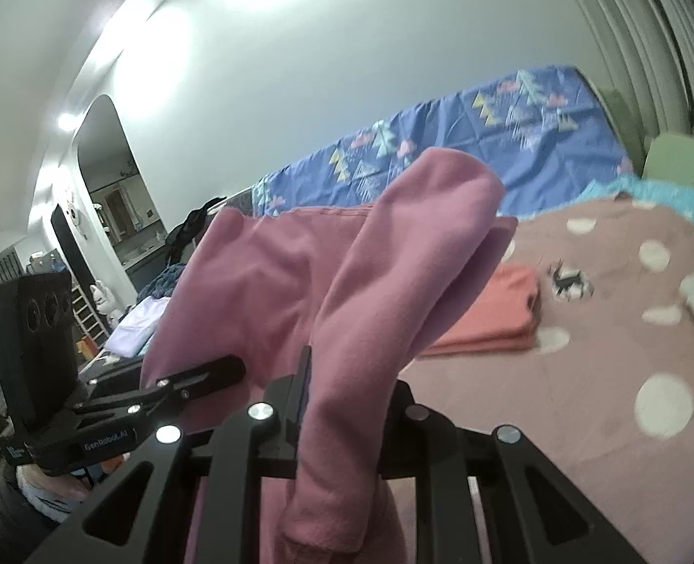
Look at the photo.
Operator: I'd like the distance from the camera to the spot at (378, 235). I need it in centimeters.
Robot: approximately 12cm
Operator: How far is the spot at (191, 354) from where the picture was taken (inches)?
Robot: approximately 6in
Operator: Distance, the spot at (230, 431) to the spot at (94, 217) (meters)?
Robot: approximately 3.58m
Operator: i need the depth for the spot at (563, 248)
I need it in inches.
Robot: approximately 18in
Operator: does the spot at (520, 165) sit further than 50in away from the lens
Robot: no
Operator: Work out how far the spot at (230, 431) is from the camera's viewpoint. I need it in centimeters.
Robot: approximately 7cm
